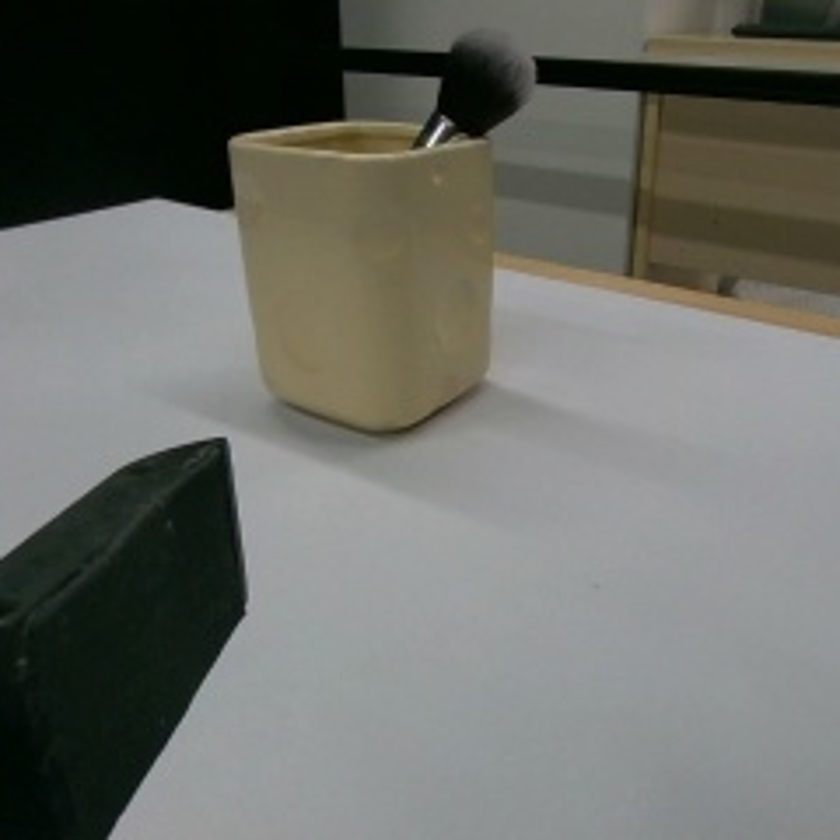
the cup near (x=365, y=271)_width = 10 centimetres
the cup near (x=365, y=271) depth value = 27 centimetres
